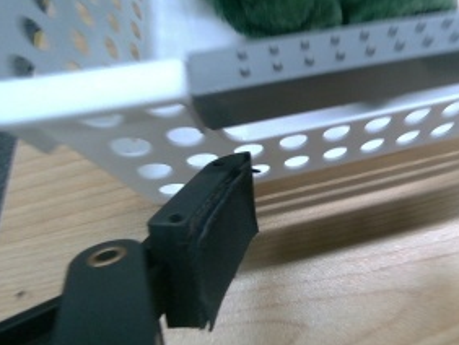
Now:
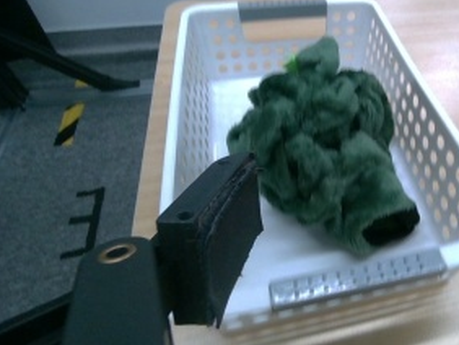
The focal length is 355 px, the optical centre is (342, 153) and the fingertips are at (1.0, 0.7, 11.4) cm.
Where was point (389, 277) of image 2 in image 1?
[441, 47]
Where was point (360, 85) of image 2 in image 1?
out of view
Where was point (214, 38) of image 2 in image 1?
out of view
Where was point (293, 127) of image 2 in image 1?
out of view
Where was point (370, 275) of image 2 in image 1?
[402, 42]
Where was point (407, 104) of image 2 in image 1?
out of view
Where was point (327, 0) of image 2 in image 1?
out of view
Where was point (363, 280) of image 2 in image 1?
[389, 53]
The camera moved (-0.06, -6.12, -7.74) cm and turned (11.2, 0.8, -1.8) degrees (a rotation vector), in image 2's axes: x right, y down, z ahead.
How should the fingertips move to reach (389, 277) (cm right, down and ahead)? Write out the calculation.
In image 1: (441, 47)
Lens distortion: small
With the camera's turn undone = (441, 47) rotated by (-11.2, -0.8, 1.8) degrees = (434, 122)
Parallax in y = 122 − 277 = -155 px
Pixels from centre = 122 − 153 = -31 px
Depth = (focal length × move down − pixels from centre × move ahead) ÷ parallax = (355 × (-6.12) − (-31) × (-7.74)) ÷ (-155) = (-2172.6 − 239.94) ÷ (-155) = -2412.54 ÷ (-155) = 15.6 cm
Right of the camera = (x − centre x) × depth ÷ focal length = (389 − 342) × 15.6 ÷ 355 = 2.1 cm
Down from the camera = (y − centre y) × depth ÷ focal length = (277 − 153) × 15.6 ÷ 355 = 5.4 cm
From the fingertips = (right, down, depth) − fingertips = (2.1, 5.4, 15.6) − (1.0, 0.7, 11.4) = (1.1, 4.7, 4.2) cm
Between the fingers? no
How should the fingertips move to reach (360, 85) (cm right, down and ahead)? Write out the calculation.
In image 1: out of view, so can't triangulate
Depth by eye ≈ 25.6 cm
Right of the camera = (x − centre x) × depth ÷ focal length = (360 − 342) × 25.6 ÷ 355 = 1.3 cm
Down from the camera = (y − centre y) × depth ÷ focal length = (85 − 153) × 25.6 ÷ 355 = -4.9 cm
From the fingertips = (right, down, depth) − fingertips = (1.3, -4.9, 25.6) − (1.0, 0.7, 11.4) = (0.3, -5.6, 14.2) cm
Between the fingers? no
